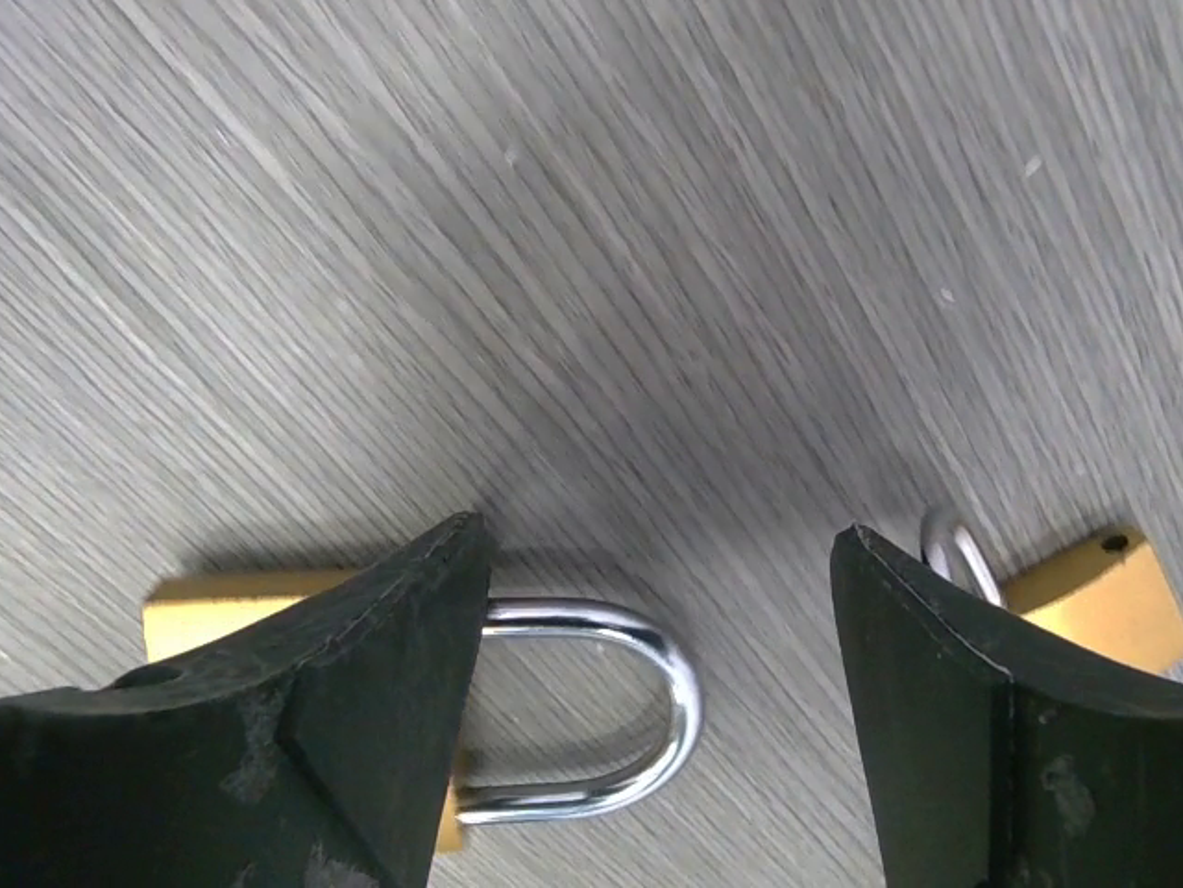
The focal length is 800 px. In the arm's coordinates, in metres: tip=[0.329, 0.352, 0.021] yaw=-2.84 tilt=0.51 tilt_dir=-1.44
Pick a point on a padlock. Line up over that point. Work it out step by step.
Padlock: at (198, 609)
Where the gripper would land: (655, 523)
Offset right in the image ~ -0.084 m
Offset up in the image ~ -0.011 m
Image right, in the arm's axes = (cos(yaw), sin(yaw)) = (cos(-2.84), sin(-2.84)) = (-0.955, -0.297)
Image up, in the arm's axes = (-sin(yaw), cos(yaw)) = (0.297, -0.955)
Move = offset right * image right + offset up * image up = -0.084 * (-0.955, -0.297) + (-0.011) * (0.297, -0.955) = (0.077, 0.035) m
Goal = tip + move = (0.329, 0.352) + (0.077, 0.035) = (0.406, 0.387) m
Distance to move = sqrt(0.077**2 + 0.035**2) = 0.085 m
Lined up to begin with (within 0.02 m)? 0.085 >= 0.02, so no
